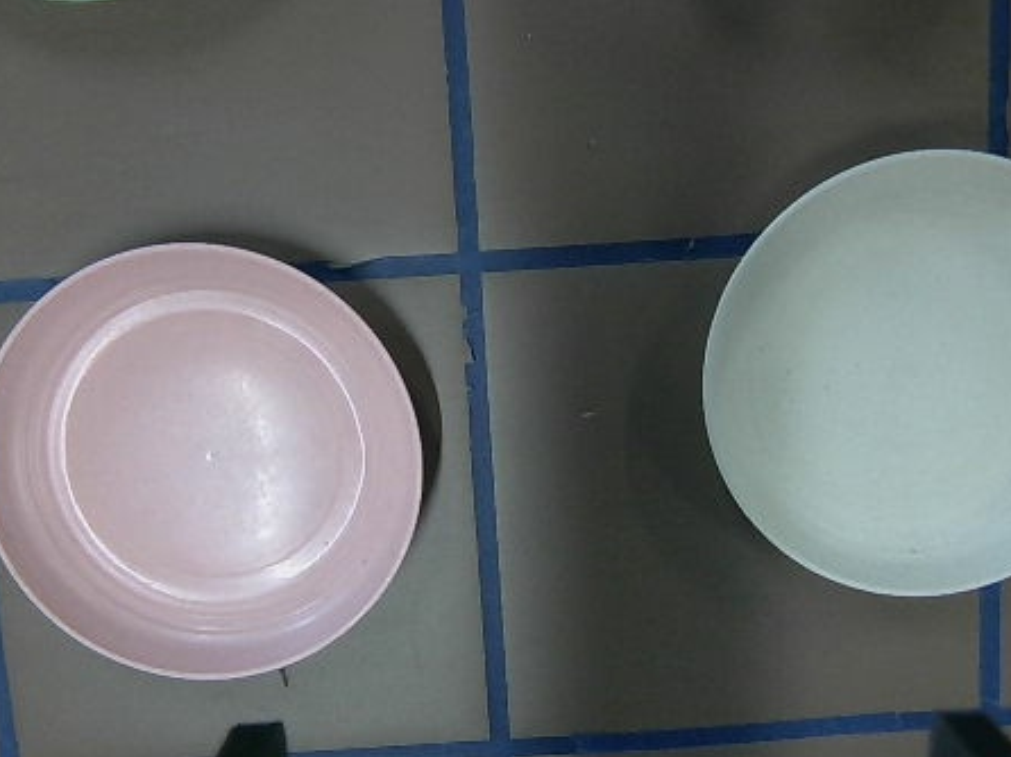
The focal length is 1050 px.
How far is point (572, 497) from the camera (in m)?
0.503
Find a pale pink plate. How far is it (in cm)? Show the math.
Location: (200, 468)
Endpoints: (198, 245), (198, 676)
Apparent size = 676 - 245 = 431 px
True size: about 20.5 cm
Depth = focal length * true size / apparent size = 1050 * 20.5 / 431 = 49.9 cm
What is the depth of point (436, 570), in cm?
50.9
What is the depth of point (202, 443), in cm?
49.9
